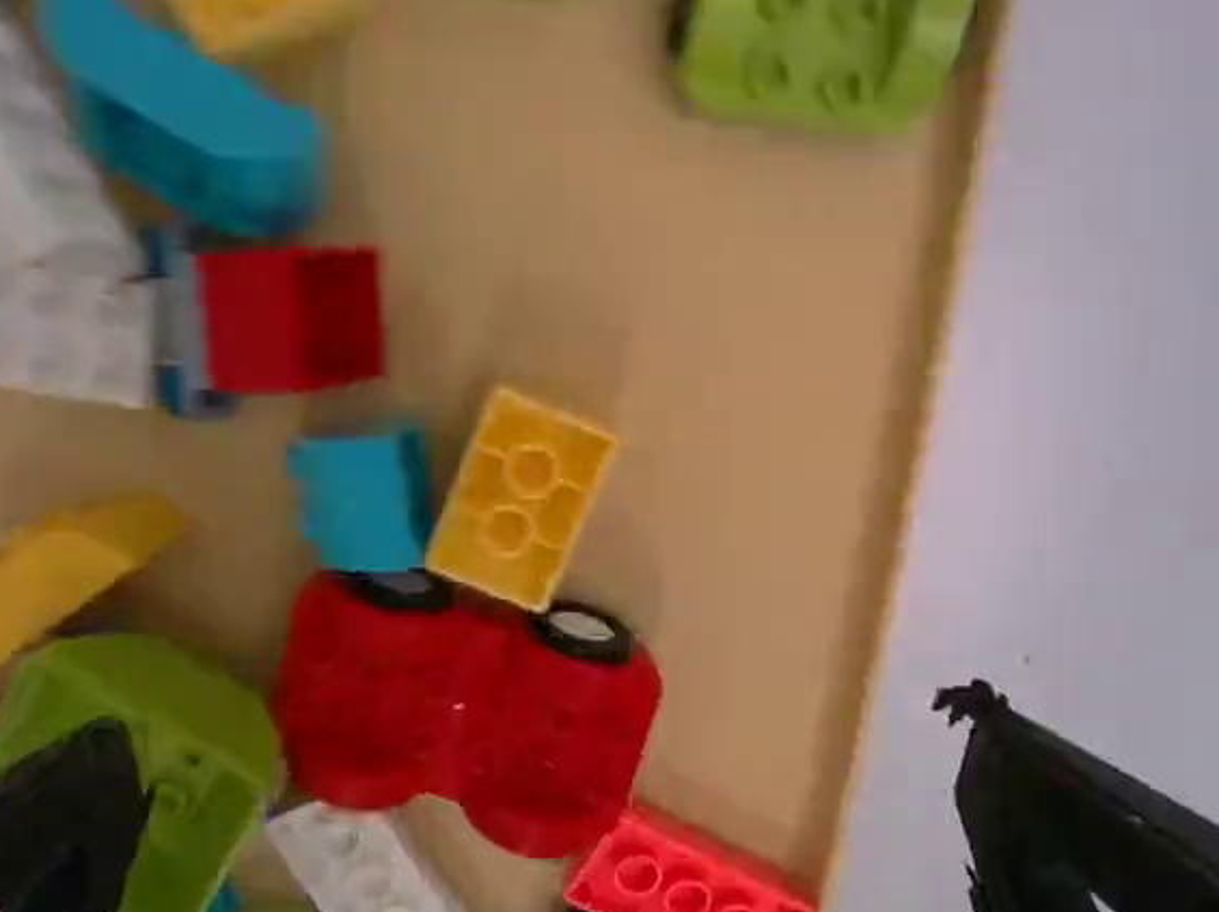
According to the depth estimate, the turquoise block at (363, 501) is 0.20 m from the camera.
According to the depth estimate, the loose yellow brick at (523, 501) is 0.20 m from the camera.
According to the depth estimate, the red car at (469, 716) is 0.21 m from the camera.
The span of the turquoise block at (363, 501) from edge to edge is 0.03 m.
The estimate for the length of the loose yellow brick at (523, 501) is 0.05 m.
